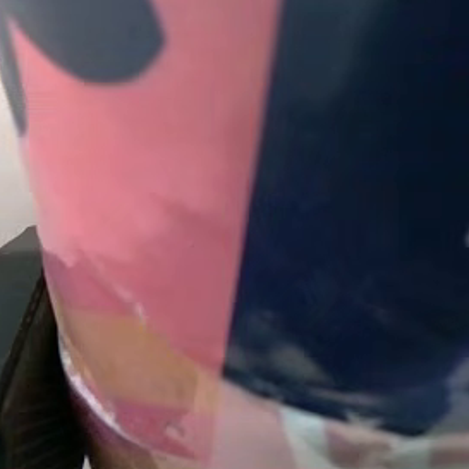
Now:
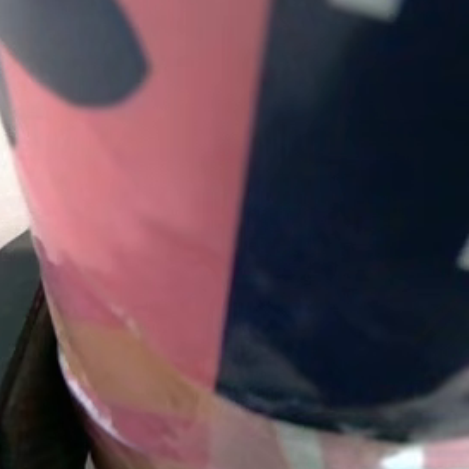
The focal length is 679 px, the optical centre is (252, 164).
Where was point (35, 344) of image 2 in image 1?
on the gripper
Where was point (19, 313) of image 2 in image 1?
on the gripper
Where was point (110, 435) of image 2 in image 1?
on the gripper
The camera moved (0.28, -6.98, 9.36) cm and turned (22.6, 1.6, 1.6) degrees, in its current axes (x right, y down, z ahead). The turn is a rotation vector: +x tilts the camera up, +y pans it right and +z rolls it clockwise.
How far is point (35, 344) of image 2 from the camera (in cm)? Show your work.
Same point in image 1: it moves with the camera, so can't triangulate
Depth by eye ~ 6.5 cm
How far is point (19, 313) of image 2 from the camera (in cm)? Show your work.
Same point in image 1: it moves with the camera, so can't triangulate
Depth by eye ~ 6.7 cm
